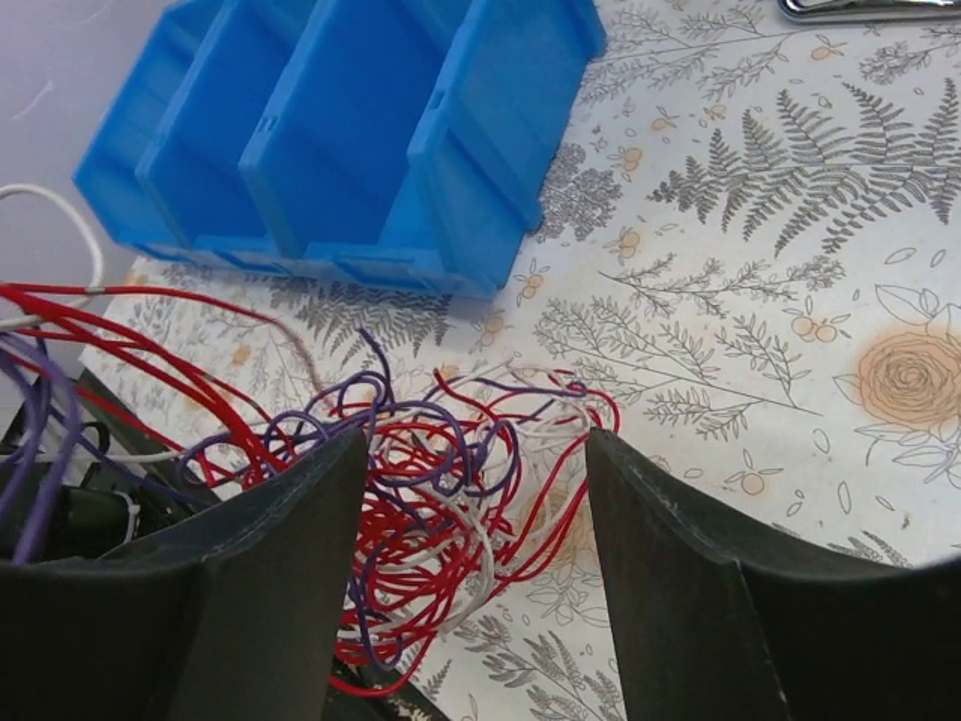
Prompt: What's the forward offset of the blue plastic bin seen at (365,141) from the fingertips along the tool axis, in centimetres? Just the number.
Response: 31.5

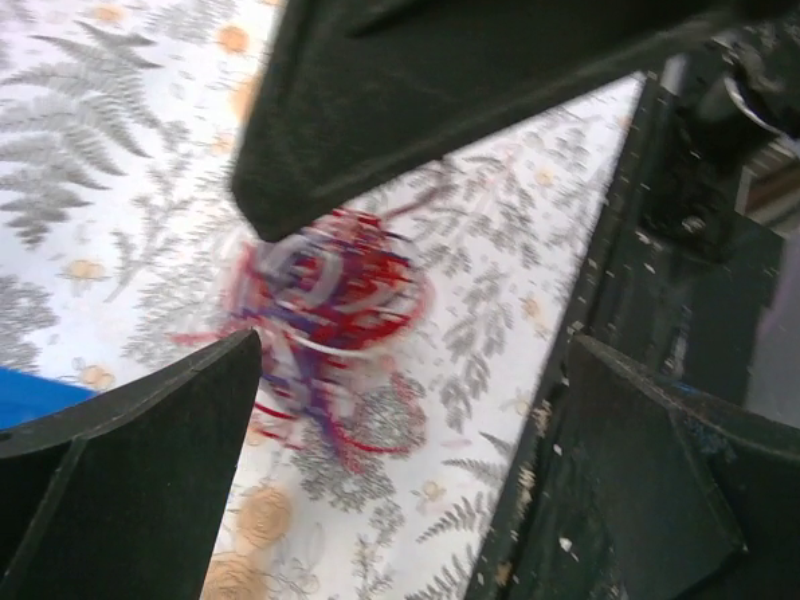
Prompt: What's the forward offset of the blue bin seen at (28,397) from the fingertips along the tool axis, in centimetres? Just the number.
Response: 3.6

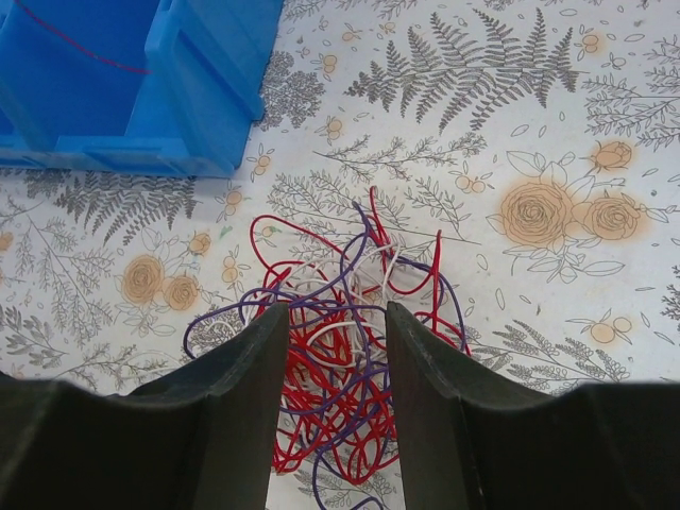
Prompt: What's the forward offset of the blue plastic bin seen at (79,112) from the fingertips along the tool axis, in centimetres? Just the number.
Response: 21.9

